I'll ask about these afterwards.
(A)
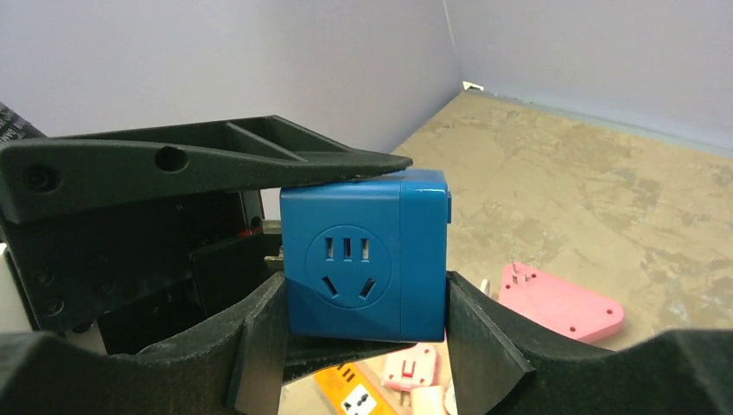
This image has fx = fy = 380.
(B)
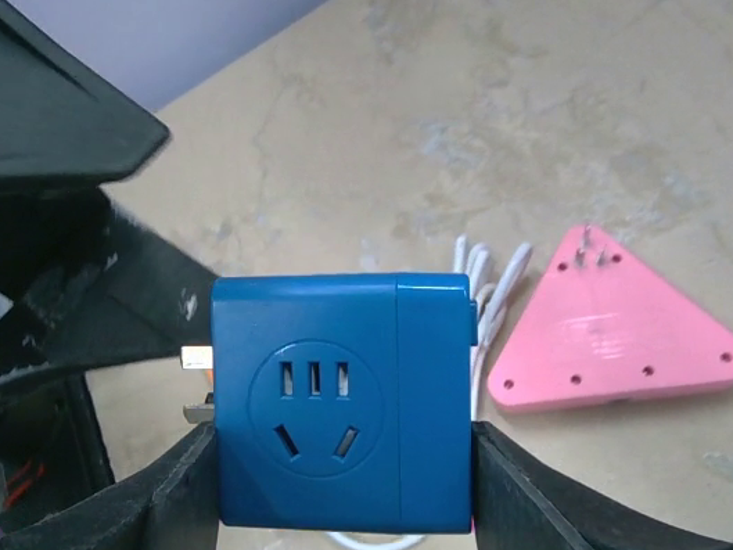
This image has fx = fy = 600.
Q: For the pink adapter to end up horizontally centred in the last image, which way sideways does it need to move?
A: left
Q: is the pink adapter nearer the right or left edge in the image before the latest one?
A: right
